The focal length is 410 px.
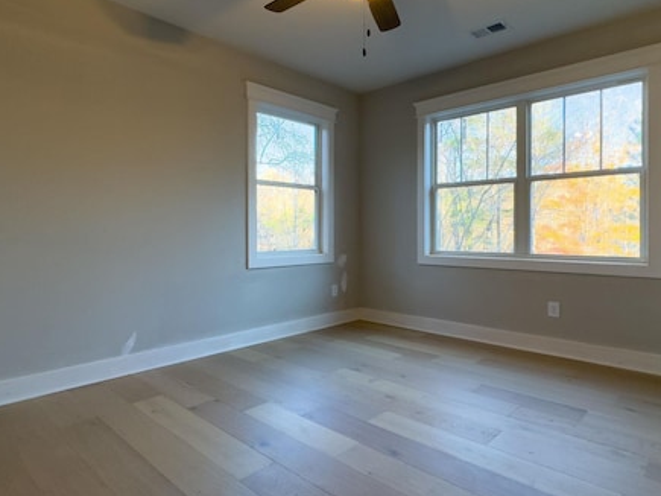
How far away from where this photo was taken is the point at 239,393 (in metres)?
2.64

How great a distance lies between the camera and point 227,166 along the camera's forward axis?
139 inches

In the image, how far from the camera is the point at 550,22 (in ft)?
9.71

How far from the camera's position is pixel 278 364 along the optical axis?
10.5 feet

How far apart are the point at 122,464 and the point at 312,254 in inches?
105

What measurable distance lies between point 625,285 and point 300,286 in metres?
2.77

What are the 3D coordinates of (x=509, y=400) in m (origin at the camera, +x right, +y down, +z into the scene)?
(1.08, 0.91, 2.45)

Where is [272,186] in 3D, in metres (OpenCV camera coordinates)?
(-0.54, -0.60, 3.94)

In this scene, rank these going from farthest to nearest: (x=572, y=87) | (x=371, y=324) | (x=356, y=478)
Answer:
(x=371, y=324), (x=572, y=87), (x=356, y=478)

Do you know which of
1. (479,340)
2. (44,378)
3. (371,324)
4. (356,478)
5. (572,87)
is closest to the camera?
(356,478)

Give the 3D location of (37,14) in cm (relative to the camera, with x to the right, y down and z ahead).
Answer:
(-181, -145, 256)

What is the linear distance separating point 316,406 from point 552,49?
328cm

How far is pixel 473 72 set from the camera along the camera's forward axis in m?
3.70

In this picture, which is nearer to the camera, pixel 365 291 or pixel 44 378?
pixel 44 378

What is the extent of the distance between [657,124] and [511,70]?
1209 mm

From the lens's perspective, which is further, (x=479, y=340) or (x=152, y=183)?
(x=479, y=340)

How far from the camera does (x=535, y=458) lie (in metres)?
1.84

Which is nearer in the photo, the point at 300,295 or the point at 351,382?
the point at 351,382

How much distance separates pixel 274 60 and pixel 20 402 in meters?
3.21

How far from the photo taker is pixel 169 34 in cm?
314

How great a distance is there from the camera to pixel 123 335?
3022 millimetres

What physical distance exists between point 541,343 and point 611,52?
91.8 inches

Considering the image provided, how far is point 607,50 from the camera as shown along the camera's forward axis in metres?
2.96
